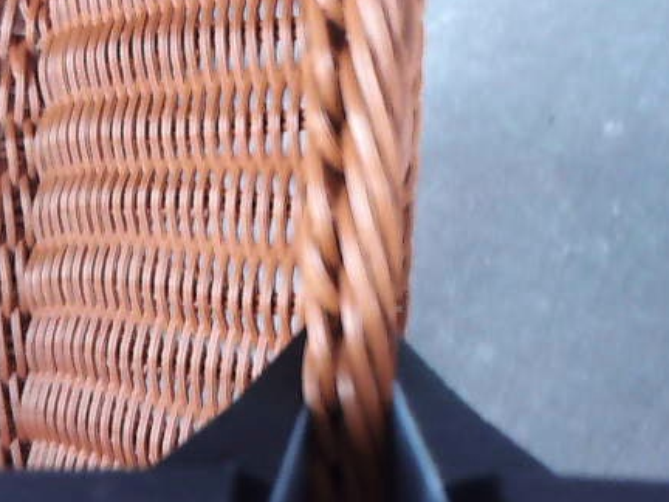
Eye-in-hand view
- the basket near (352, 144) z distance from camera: 0.10 meters
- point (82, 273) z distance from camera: 0.22 meters
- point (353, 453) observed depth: 0.09 meters
